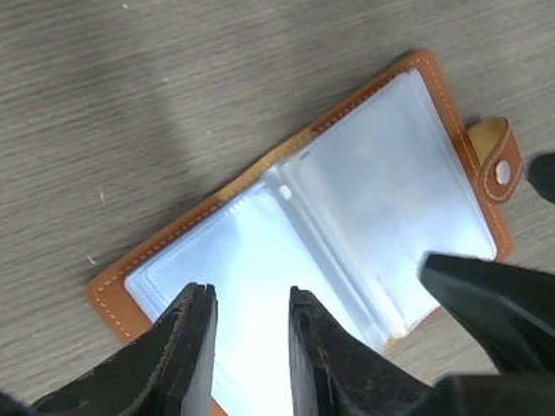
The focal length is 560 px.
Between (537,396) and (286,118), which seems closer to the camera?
(537,396)

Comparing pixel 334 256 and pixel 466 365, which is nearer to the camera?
pixel 334 256

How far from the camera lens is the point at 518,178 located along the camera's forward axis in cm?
23.8

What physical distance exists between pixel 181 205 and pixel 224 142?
27 mm

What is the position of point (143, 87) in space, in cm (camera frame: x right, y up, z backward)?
(-4.5, 4.0, -18.6)

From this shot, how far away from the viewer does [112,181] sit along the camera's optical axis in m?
0.19

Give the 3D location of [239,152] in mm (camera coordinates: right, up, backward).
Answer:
(-14, 20, -203)

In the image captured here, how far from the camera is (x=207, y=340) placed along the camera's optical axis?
0.12 meters

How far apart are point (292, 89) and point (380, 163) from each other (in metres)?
0.04

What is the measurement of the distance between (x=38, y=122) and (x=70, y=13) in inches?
1.39

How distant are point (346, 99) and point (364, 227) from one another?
49mm

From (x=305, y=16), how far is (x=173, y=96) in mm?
56

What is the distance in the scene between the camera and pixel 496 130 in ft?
0.74

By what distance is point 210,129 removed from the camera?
197 mm

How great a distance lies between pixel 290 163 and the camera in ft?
0.67

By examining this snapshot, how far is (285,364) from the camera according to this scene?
22.0 cm

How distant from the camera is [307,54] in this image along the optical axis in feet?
0.67

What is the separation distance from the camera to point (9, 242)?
18.0cm

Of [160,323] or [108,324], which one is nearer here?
[160,323]

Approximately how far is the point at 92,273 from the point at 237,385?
0.233 feet

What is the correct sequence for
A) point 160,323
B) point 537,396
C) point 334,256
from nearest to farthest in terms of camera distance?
1. point 537,396
2. point 160,323
3. point 334,256

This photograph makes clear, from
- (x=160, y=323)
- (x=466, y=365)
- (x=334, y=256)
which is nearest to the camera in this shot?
(x=160, y=323)

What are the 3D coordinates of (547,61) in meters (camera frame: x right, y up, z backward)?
(0.116, 0.063, -0.244)
